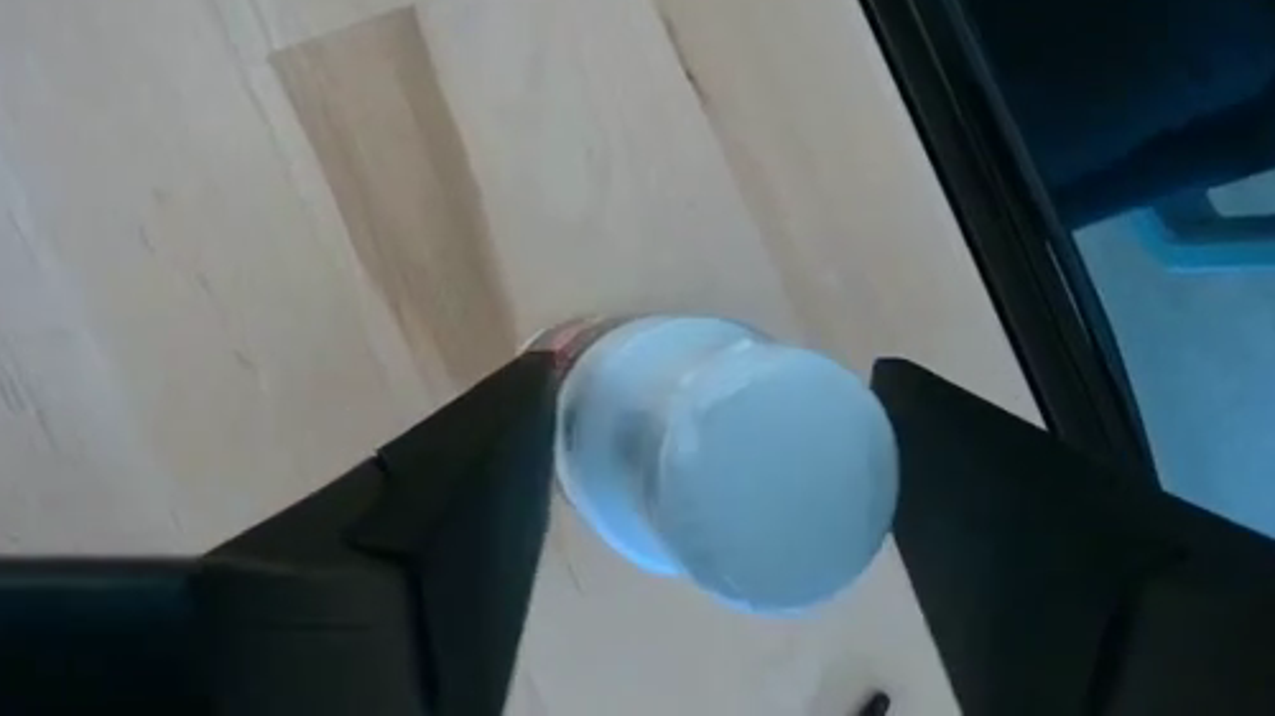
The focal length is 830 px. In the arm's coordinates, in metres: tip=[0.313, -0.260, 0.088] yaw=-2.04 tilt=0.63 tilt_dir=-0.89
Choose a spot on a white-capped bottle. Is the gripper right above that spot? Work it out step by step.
White-capped bottle: at (728, 459)
Going straight down, the gripper lands at: (719, 408)
Error right in the image: about -0.009 m
Error up in the image: about -0.007 m
Image right, in the arm's axes = (cos(yaw), sin(yaw)) = (cos(-2.04), sin(-2.04)) = (-0.452, -0.892)
Image up, in the arm's axes = (-sin(yaw), cos(yaw)) = (0.892, -0.452)
Move = error right * image right + error up * image up = -0.009 * (-0.452, -0.892) + (-0.007) * (0.892, -0.452) = (-0.002, 0.011) m
Target = tip + move = (0.313, -0.260) + (-0.002, 0.011) = (0.311, -0.249) m
Length of the move = sqrt((-0.002)^2 + 0.011^2) = 0.011 m
Lined up (within 0.02 m)? 0.011 < 0.02, so yes
